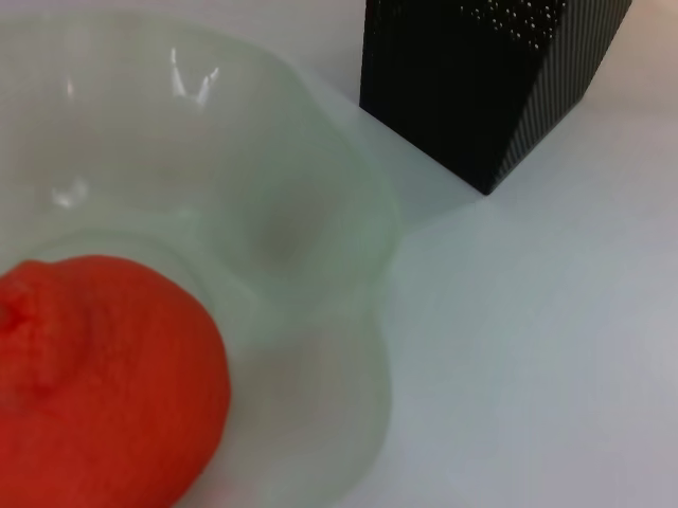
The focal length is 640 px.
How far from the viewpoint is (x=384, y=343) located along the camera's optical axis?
237 mm

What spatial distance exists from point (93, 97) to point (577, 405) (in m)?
0.208

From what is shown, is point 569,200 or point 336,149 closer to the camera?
point 336,149

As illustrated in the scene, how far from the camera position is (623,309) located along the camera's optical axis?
0.245 meters

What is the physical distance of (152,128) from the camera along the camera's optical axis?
0.248 metres

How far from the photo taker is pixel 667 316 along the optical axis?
0.799 feet

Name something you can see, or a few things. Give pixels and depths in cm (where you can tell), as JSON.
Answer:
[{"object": "plate", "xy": [318, 266], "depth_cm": 22.6}, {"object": "black mesh pen holder", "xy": [482, 79]}]

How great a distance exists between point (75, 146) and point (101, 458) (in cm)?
13.2

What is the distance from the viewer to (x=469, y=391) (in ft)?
0.753

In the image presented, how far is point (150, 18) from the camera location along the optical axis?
231mm

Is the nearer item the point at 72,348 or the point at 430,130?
the point at 72,348

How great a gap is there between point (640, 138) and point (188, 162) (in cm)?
19.2

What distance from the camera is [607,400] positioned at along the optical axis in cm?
22.9

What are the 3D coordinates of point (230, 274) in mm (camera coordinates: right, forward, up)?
(-39, 246, -7)

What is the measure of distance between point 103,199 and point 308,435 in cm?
12.8

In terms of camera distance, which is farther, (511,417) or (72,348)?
(511,417)

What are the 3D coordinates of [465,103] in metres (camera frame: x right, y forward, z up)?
(0.049, 0.237, 0.056)

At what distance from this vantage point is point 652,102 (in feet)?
0.954
